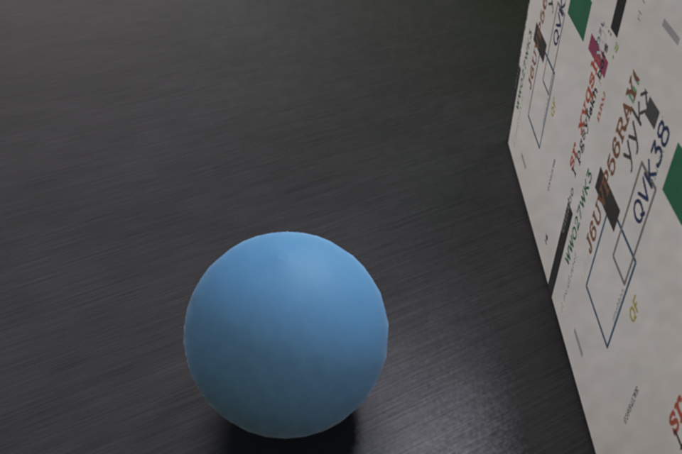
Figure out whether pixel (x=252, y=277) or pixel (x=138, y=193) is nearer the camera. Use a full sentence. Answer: Depth-wise, of pixel (x=138, y=193) and pixel (x=252, y=277), the nearer is pixel (x=252, y=277).
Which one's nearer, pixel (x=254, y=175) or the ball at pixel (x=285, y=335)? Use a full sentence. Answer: Looking at pixel (x=254, y=175) and the ball at pixel (x=285, y=335), what sits nearer the lens is the ball at pixel (x=285, y=335).
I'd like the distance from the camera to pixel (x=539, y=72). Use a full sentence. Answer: Along the camera's viewing axis, pixel (x=539, y=72) is 13.3 inches out.
